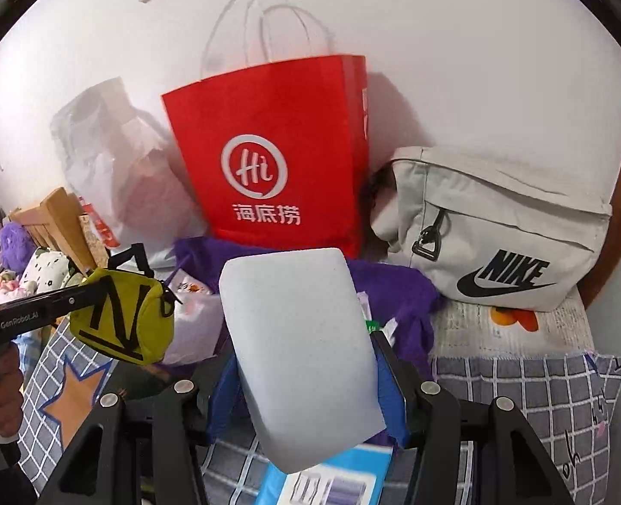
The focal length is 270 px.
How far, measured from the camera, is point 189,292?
33.8 centimetres

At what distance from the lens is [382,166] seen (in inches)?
12.70

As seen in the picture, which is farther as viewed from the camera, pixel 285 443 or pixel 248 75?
pixel 248 75

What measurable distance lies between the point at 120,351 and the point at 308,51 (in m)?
0.407

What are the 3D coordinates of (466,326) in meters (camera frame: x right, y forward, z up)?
(0.195, 0.280, -0.089)

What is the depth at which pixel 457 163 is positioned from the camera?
235 mm

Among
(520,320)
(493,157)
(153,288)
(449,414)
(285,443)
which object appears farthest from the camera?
(493,157)

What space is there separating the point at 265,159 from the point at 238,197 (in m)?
0.074

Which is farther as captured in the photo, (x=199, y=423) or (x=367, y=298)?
(x=367, y=298)

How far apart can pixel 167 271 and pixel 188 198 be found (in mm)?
129

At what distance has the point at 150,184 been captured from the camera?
33.3 centimetres

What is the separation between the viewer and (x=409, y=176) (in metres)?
0.269

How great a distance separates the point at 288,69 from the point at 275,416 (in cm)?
26.8

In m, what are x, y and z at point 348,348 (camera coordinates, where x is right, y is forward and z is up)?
(0.016, 0.102, -0.039)

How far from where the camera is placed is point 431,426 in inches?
2.20

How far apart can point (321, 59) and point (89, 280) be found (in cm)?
28.7

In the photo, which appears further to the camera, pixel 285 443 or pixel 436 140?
pixel 436 140

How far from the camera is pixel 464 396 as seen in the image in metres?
0.211

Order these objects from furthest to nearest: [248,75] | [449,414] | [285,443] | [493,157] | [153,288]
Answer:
[493,157] → [248,75] → [153,288] → [285,443] → [449,414]

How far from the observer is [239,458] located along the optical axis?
195 mm

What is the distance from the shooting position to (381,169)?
0.332 metres

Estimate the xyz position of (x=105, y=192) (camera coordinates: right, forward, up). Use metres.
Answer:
(-0.281, 0.278, 0.087)

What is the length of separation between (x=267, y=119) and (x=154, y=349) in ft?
0.792
